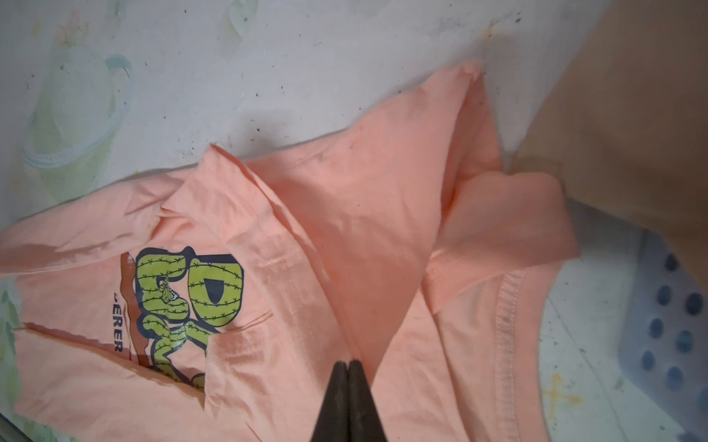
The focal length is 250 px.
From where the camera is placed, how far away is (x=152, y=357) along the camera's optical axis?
0.897 ft

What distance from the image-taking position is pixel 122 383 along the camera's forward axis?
0.951 feet

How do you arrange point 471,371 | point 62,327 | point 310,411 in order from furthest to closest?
point 62,327 → point 310,411 → point 471,371

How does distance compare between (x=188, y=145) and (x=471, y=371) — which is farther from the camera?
(x=188, y=145)

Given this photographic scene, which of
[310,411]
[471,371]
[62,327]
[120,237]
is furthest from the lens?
[62,327]

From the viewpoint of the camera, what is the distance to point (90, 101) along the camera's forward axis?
1.018 feet

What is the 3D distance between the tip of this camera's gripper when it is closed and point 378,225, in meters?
0.104

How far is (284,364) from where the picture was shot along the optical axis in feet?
0.677

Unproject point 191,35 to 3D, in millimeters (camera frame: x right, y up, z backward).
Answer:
(-155, 186, -247)

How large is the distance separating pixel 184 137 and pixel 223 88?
64mm

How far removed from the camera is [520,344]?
15.2 centimetres

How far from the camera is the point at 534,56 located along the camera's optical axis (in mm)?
147

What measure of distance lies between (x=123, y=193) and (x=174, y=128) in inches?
3.59

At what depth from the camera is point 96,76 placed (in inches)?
12.03

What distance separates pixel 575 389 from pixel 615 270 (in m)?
0.067

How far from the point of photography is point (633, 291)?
0.133m

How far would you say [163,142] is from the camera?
0.264m

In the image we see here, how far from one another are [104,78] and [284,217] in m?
0.314

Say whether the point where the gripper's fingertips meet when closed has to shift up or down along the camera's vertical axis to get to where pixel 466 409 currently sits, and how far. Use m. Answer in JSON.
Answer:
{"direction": "down", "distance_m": 0.057}

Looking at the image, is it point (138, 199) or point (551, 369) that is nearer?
point (551, 369)

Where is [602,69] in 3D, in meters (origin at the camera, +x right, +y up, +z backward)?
(0.135, 0.082, -0.131)

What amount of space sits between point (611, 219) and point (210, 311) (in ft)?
1.004

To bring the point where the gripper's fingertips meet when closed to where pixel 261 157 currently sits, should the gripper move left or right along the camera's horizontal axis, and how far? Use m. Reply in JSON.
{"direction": "left", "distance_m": 0.074}

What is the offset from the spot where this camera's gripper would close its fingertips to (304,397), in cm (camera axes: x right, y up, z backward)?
(-3.4, -7.3, -10.7)

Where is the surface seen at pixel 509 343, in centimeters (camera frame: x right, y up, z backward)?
(10.1, -6.3, -15.3)

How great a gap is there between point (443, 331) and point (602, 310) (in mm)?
85

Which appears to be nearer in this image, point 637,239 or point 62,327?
point 637,239
